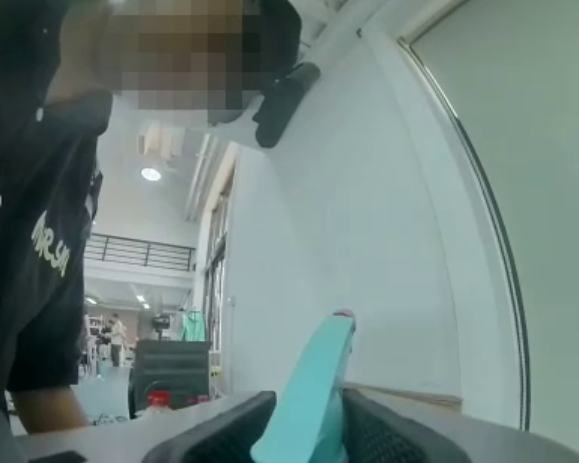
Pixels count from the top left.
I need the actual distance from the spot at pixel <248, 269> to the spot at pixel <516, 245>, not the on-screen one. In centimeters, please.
152.1 centimetres.
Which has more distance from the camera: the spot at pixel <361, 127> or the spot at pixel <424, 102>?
The spot at pixel <361, 127>.
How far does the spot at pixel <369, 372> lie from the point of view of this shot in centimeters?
59.1 centimetres.
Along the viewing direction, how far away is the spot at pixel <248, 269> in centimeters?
163.7 centimetres.
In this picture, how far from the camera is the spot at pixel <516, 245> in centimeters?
44.8 centimetres.
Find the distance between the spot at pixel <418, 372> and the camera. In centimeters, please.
45.7 centimetres.
